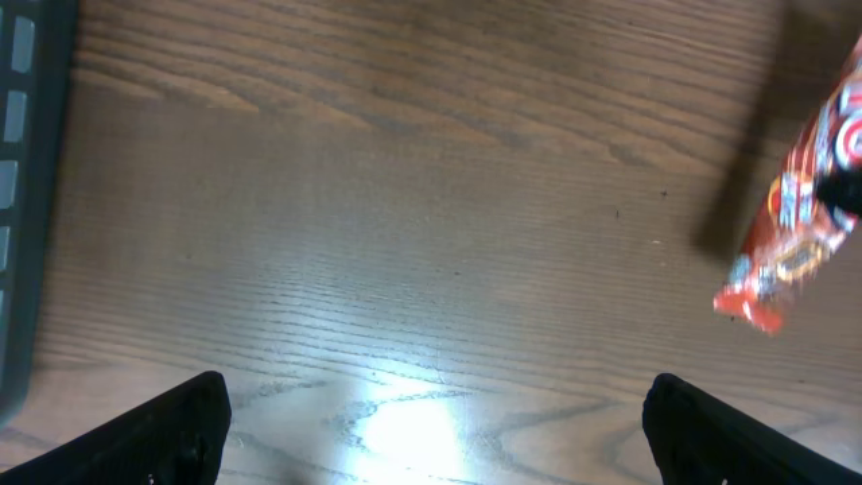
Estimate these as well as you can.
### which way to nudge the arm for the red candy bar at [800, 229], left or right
right

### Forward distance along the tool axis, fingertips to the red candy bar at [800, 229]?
6.6 inches

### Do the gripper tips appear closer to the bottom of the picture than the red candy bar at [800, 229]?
yes

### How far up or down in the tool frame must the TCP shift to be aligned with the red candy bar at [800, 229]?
down by 1.4 inches

